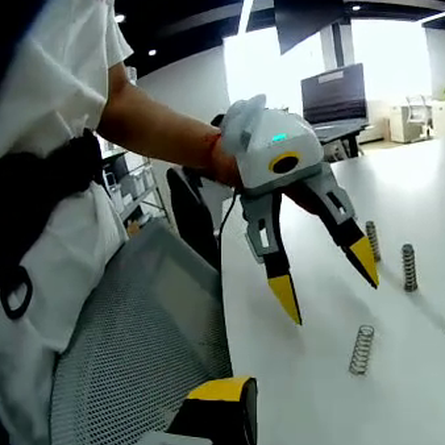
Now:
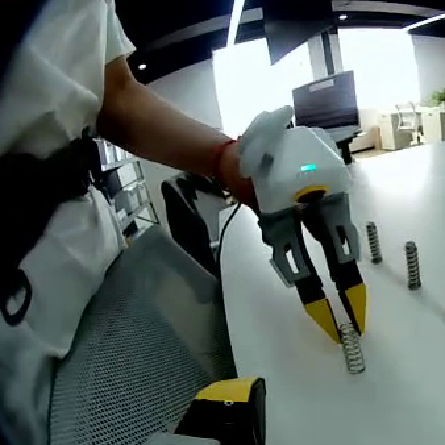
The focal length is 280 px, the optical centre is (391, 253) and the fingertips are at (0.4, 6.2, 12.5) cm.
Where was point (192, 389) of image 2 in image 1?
[190, 381]
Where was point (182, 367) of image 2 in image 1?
[180, 360]
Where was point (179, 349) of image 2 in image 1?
[178, 342]
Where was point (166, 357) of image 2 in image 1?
[165, 350]
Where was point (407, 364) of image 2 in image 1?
[399, 367]
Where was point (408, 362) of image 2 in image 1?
[401, 366]
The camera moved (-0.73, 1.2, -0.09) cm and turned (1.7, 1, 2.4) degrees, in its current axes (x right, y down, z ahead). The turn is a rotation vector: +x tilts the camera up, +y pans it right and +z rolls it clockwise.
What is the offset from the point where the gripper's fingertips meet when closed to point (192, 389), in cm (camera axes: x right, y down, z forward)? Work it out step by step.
In image 1: (190, 381)
Lens distortion: too large to triangulate
Depth ≈ 20.2 cm
Right of the camera ≈ -19.7 cm
Down from the camera ≈ 13.4 cm
Offset = (right, down, depth) − fingertips = (-19.7, 13.4, 20.2) − (0.4, 6.2, 12.5) = (-20.1, 7.2, 7.7) cm
Would the fingertips close on that exact spot? no
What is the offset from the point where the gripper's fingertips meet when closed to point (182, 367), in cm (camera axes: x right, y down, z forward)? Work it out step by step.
In image 1: (180, 360)
Lens distortion: too large to triangulate
Depth ≈ 21.2 cm
Right of the camera ≈ -21.6 cm
Down from the camera ≈ 11.8 cm
Offset = (right, down, depth) − fingertips = (-21.6, 11.8, 21.2) − (0.4, 6.2, 12.5) = (-22.0, 5.6, 8.7) cm
Would the fingertips close on that exact spot? no
